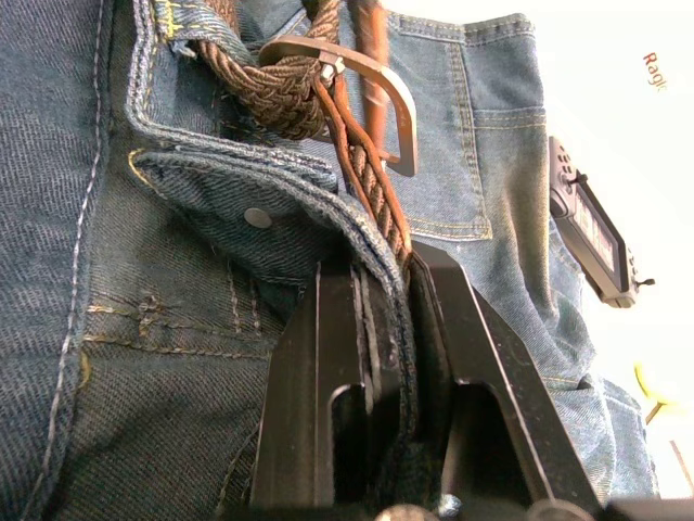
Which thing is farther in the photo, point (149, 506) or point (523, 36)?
point (523, 36)

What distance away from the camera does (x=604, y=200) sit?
561 millimetres

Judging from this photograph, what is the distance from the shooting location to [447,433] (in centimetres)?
6.0

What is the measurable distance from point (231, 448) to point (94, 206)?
6.1cm

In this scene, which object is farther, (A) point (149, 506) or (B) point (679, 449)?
(B) point (679, 449)

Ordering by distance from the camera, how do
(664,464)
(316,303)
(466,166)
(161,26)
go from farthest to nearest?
(664,464) > (466,166) > (161,26) > (316,303)

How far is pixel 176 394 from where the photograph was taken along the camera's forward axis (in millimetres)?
83

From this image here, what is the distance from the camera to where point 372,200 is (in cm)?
7.9

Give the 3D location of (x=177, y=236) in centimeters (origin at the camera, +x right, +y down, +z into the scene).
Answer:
(-4.1, -0.5, 10.4)

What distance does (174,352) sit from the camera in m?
0.09

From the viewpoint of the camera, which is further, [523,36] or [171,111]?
[523,36]

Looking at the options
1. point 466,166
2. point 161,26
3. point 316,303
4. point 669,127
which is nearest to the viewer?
point 316,303

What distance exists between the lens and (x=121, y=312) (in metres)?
0.09

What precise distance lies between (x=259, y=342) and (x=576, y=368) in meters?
0.24

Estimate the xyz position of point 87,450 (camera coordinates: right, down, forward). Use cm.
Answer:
(-4.4, 3.2, 7.1)

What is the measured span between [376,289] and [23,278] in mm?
65

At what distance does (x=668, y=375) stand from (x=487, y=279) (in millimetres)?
385

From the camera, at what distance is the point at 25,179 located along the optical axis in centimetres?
8.7

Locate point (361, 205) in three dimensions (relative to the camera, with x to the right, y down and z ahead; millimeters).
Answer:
(3, -9, 77)

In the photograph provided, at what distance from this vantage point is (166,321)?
91mm

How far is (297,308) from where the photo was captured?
67 mm

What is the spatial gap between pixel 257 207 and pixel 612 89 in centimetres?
56.0

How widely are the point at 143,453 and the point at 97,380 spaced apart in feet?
0.05
